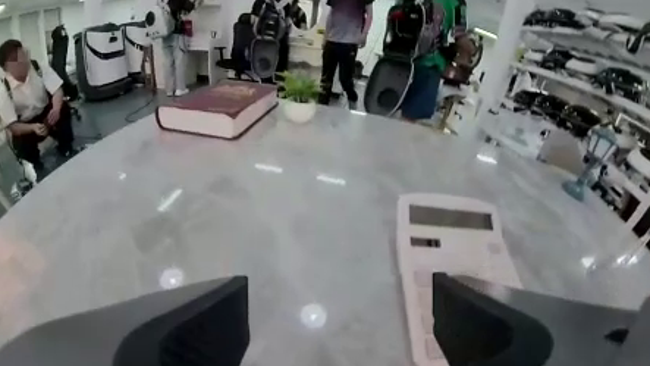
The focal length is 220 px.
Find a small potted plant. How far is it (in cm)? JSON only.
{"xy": [300, 88], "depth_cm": 40.1}
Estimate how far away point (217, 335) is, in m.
0.05
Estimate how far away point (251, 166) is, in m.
0.29
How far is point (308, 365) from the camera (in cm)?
11.4
